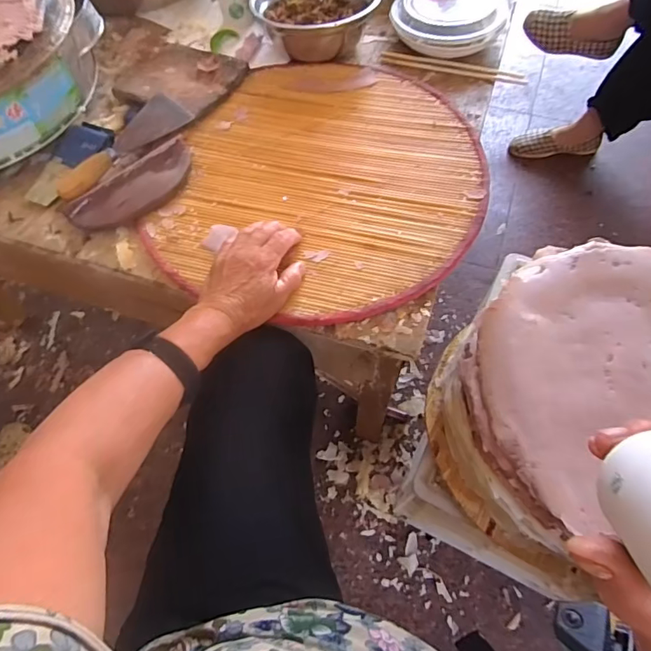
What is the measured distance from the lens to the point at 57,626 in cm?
19.9

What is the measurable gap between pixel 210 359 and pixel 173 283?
14.4cm

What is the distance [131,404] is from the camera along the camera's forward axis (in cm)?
34.0

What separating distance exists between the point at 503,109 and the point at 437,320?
704 mm

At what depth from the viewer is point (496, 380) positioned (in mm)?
504

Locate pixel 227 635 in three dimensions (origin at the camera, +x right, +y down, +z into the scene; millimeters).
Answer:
(-77, 244, 363)

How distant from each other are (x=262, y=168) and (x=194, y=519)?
422mm

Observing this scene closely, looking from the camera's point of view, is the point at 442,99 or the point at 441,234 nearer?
the point at 441,234

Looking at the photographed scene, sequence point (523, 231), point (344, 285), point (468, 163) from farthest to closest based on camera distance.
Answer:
point (523, 231) → point (468, 163) → point (344, 285)

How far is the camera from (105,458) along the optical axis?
0.312 metres

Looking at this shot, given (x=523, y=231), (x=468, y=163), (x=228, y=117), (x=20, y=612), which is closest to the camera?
(x=20, y=612)

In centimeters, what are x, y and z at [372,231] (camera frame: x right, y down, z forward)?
(5.5, -11.0, 54.2)

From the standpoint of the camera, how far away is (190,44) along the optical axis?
29.13 inches

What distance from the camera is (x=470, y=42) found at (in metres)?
0.669

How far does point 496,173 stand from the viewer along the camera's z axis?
1.187 metres

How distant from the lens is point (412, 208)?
1.828ft

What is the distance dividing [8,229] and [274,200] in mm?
333

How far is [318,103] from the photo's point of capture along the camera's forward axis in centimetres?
65.2

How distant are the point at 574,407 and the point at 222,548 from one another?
375 mm

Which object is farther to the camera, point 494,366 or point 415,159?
point 415,159

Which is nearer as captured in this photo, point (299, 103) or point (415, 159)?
point (415, 159)

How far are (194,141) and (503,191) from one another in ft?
2.745

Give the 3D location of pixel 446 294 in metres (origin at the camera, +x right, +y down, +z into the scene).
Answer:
(0.273, -0.071, 1.041)
